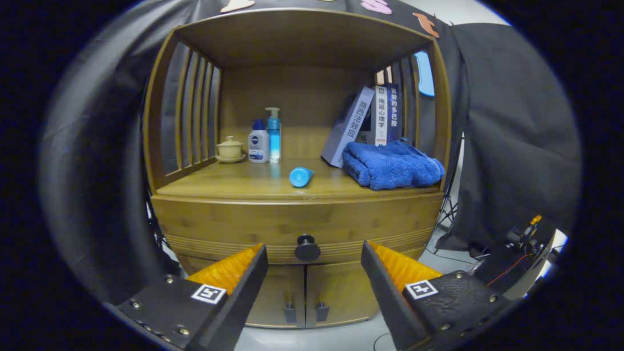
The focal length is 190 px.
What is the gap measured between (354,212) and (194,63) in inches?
20.67

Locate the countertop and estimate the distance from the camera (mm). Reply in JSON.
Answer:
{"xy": [242, 184], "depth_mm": 312}

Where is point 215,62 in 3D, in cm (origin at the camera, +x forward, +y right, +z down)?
(40.4, -29.5, -39.5)

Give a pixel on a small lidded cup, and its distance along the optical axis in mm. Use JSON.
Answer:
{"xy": [229, 149], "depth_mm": 479}

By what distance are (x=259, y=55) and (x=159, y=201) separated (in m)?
0.493

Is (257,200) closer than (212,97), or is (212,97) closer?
(257,200)

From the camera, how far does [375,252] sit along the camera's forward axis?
0.403ft

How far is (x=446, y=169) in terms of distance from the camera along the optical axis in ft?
0.965

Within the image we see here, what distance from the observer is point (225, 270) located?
0.314ft

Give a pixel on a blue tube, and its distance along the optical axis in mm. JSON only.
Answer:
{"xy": [301, 176], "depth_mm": 296}

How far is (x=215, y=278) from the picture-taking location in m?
0.084

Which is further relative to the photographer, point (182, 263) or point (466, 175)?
point (466, 175)

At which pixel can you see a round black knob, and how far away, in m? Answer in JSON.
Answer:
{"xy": [307, 247], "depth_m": 0.242}

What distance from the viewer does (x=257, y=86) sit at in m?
0.528

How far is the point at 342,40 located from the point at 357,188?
40.1 centimetres

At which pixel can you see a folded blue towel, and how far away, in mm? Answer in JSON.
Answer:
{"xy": [391, 164], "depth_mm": 286}

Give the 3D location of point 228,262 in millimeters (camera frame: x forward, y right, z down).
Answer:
(106, -58, 69)

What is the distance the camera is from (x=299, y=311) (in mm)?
340

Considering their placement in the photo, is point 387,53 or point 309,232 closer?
point 309,232

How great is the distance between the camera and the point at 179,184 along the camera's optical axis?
0.955 feet

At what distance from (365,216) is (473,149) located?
1.055 meters

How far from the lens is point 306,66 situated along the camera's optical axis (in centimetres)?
52.8
